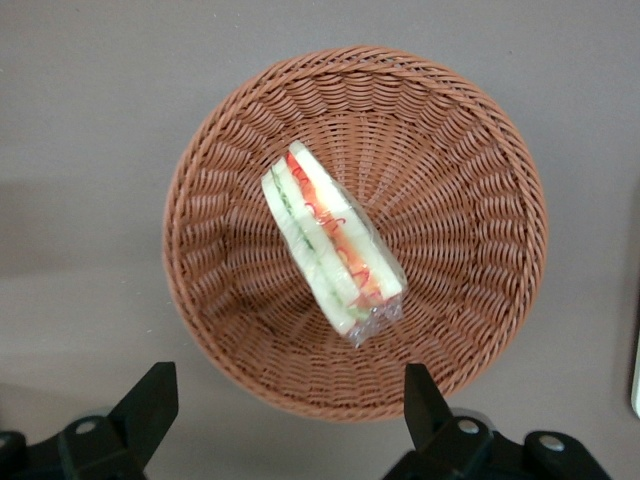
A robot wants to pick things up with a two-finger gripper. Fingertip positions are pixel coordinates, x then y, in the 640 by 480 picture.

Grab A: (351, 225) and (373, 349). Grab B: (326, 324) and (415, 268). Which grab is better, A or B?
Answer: B

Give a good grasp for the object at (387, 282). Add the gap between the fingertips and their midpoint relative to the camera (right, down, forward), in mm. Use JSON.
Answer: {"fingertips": [[298, 302], [396, 222]], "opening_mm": 81, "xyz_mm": [15, 12, 249]}

